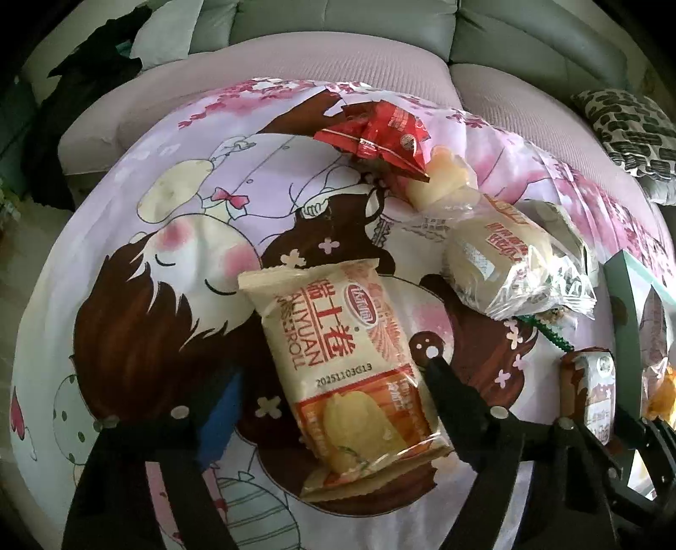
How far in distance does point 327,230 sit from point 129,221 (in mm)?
153

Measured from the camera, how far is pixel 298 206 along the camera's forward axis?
5.93 inches

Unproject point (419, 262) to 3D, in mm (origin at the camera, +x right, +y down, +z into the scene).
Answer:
(47, -16, 143)

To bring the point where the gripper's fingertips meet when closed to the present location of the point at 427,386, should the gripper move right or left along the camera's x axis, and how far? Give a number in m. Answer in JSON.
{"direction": "right", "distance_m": 0.035}

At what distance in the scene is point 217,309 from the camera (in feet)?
0.415

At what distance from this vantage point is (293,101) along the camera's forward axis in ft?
0.707

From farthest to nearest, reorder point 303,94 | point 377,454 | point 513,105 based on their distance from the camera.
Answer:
point 513,105, point 303,94, point 377,454

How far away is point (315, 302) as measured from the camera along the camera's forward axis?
0.099 metres

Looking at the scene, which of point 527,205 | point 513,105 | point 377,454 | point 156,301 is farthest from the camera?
point 513,105

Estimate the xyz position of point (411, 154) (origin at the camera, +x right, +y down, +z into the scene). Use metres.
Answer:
(0.043, -0.078, 0.130)

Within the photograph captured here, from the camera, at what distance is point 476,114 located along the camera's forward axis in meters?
0.311

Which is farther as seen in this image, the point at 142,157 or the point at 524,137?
the point at 524,137

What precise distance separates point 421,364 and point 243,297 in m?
0.097

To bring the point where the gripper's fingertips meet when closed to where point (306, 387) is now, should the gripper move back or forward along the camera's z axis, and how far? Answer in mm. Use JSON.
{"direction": "back", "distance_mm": 43}

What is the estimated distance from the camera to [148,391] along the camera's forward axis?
0.337ft

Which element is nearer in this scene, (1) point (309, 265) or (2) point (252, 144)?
(1) point (309, 265)

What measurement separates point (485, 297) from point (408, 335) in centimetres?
4.4

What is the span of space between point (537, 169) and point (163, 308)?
35.2 cm

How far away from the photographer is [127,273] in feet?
0.417

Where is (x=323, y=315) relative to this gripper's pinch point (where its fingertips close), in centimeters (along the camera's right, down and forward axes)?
(-0.5, -2.6, -3.4)

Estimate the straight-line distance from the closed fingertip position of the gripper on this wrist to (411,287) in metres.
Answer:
0.055

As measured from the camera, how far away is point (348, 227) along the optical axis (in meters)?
0.149

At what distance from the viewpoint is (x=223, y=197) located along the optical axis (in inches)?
5.86

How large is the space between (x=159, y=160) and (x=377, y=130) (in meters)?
0.194

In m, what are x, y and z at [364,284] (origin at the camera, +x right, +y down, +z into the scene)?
(0.011, -0.003, 0.106)

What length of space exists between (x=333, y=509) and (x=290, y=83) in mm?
395

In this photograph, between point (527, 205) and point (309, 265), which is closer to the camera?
point (309, 265)
